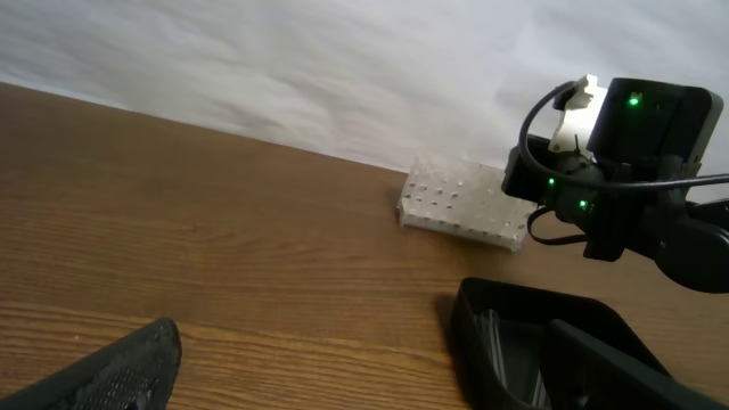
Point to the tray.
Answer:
[535, 330]

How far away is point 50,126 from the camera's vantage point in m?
0.482

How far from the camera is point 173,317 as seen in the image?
29.3 centimetres

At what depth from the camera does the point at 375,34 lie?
547mm

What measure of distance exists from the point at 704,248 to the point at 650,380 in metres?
0.248

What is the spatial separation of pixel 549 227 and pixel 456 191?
25.8 cm

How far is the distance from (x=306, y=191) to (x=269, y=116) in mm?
169

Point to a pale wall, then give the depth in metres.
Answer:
[285,68], 0.567 metres

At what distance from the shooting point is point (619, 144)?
292 mm

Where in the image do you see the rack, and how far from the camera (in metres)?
(457, 204), 0.504 metres

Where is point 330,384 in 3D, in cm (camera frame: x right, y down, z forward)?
(-1.9, 13.6, 28.0)

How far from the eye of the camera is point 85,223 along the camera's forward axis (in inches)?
13.93

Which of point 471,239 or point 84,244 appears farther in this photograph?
point 471,239

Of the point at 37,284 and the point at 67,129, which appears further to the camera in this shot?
the point at 67,129

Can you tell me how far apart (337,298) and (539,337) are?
0.218 metres

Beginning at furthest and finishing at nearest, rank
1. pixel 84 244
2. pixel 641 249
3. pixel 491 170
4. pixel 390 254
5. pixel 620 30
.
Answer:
pixel 620 30, pixel 491 170, pixel 390 254, pixel 84 244, pixel 641 249

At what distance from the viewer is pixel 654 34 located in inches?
22.60

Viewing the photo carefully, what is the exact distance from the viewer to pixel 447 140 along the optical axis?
2.115ft

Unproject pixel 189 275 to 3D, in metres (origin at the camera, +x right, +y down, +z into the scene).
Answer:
(-0.152, 0.063, 0.335)

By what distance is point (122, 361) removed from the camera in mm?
77
